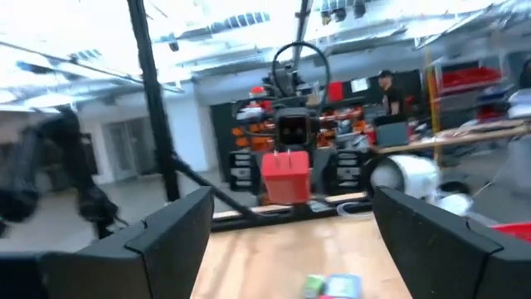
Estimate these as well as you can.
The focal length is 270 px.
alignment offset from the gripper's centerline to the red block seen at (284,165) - right: 0.006 m, down: 0.048 m
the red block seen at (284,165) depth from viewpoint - 0.254 m
